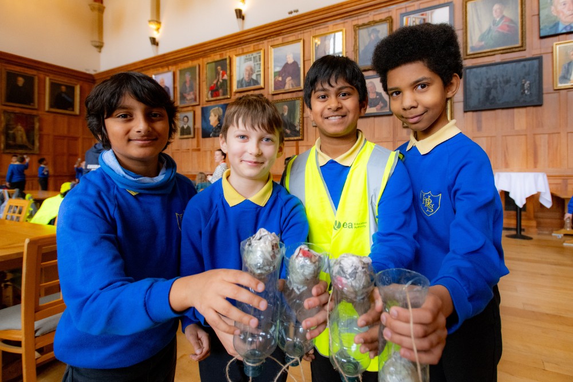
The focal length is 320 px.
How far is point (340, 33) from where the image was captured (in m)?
7.87

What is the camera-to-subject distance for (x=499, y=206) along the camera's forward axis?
115 centimetres

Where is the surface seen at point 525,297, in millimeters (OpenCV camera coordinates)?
(2720, 1211, 3596)

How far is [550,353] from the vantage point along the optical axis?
8.47 ft

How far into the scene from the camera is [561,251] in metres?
5.15

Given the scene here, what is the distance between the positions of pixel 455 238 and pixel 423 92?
57 centimetres

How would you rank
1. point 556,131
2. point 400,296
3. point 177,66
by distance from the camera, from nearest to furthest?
1. point 400,296
2. point 556,131
3. point 177,66

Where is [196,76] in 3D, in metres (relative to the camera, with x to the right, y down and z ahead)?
(-2.92, -3.73, 10.29)

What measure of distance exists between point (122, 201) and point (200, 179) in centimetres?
639

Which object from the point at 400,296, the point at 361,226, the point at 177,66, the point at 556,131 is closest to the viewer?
the point at 400,296

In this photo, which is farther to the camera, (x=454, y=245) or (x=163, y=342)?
(x=163, y=342)

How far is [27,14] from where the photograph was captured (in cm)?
1090

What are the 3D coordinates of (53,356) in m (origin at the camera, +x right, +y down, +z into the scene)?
(-1.78, 1.26, 2.41)

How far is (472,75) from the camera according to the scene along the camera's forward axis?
21.5 ft

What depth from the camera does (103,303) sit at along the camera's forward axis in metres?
0.79

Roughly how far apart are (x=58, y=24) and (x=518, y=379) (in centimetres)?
1568

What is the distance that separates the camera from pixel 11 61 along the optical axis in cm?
1066

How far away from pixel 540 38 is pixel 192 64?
9176 mm

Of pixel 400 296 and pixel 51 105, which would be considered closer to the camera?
pixel 400 296

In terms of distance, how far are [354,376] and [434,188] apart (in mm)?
731

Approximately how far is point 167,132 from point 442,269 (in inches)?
43.4

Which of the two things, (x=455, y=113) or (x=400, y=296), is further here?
(x=455, y=113)

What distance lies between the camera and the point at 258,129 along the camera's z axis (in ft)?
4.08
